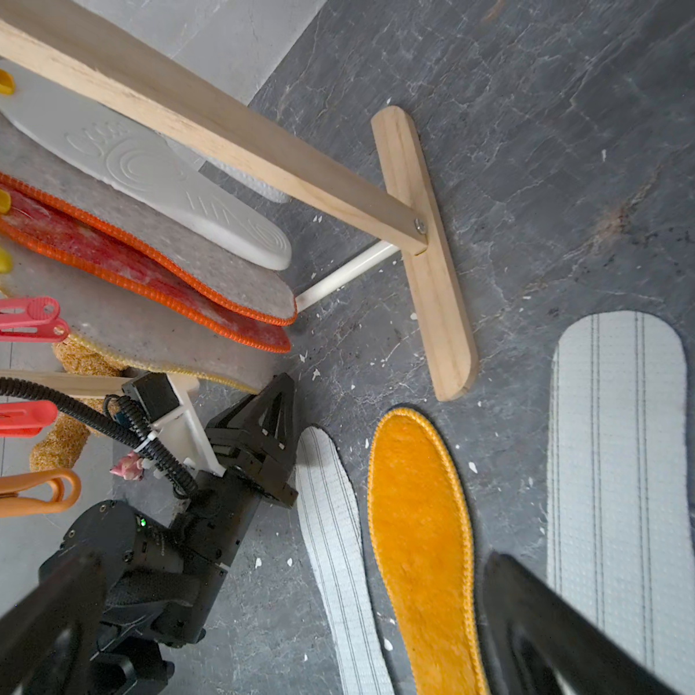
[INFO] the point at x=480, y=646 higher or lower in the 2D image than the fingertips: lower
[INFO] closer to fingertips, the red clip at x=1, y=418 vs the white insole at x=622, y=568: red clip
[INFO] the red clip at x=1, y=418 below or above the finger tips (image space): above
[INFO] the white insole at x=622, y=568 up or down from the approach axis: down
